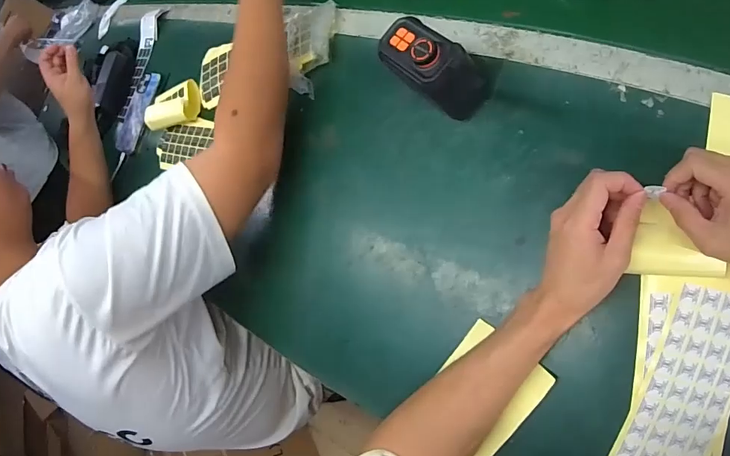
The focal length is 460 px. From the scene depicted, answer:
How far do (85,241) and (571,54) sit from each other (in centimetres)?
52.9

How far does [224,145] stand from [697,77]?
1.600ft

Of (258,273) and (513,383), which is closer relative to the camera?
(513,383)

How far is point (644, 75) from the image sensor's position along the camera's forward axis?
1.174 ft

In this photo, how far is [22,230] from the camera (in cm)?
48.2

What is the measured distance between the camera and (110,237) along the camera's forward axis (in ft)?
1.362

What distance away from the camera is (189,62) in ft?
2.362

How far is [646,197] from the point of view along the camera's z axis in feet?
0.994

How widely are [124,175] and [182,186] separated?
40.9cm

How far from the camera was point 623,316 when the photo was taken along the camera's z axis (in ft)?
1.143

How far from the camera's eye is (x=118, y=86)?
0.815 metres

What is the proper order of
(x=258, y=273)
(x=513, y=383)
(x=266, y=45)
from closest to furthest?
(x=513, y=383) → (x=266, y=45) → (x=258, y=273)

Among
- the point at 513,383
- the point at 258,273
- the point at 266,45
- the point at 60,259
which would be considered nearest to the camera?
the point at 513,383

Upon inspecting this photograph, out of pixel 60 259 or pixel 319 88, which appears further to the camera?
pixel 319 88

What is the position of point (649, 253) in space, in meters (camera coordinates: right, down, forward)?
(0.217, 0.026, 0.304)

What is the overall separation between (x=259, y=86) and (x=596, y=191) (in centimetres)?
36.1

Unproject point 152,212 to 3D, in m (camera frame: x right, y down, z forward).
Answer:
(-0.222, -0.011, 0.442)

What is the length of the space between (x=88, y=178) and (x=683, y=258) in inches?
32.75

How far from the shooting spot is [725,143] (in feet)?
1.013

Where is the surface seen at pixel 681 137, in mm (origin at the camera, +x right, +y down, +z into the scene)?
(283, -71, 332)

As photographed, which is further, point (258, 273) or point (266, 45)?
point (258, 273)

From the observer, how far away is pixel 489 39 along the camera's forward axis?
17.64 inches

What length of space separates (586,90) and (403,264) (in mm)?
248
